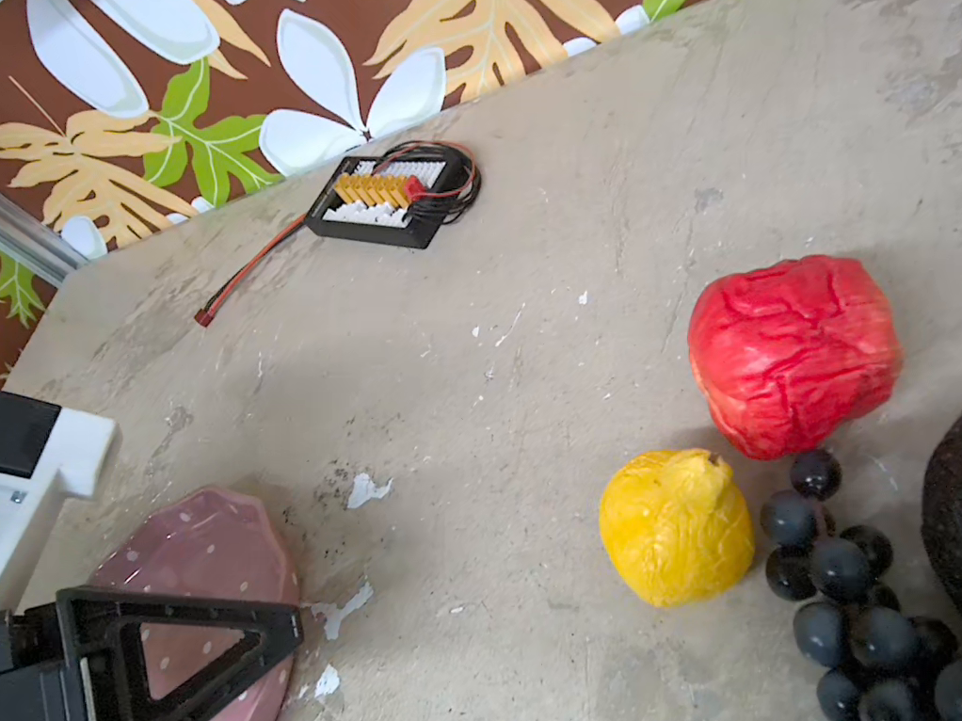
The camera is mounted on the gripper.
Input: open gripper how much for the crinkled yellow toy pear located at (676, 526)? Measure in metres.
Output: About 0.053 m, judging by the image.
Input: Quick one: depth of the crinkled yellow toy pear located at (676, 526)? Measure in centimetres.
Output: It's about 22.3 cm away.
